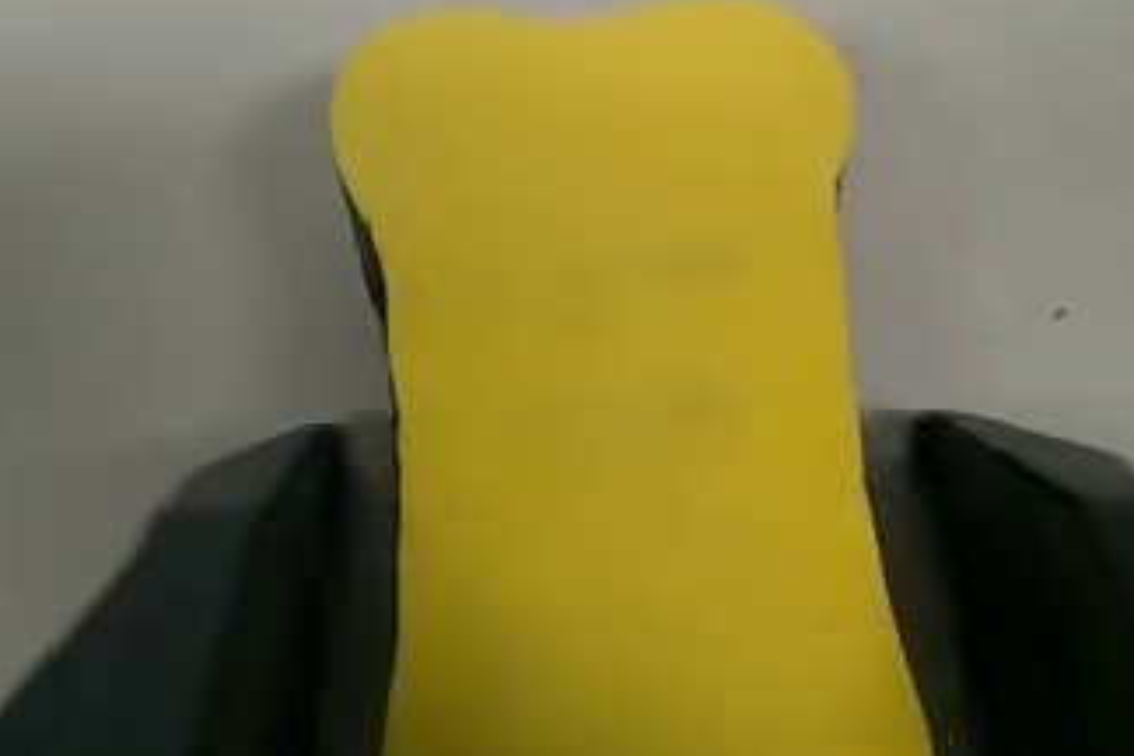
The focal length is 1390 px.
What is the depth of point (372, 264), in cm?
10.2
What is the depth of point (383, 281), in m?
0.100
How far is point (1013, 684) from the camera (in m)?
0.091
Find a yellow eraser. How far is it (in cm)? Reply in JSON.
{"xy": [642, 498], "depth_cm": 8.8}
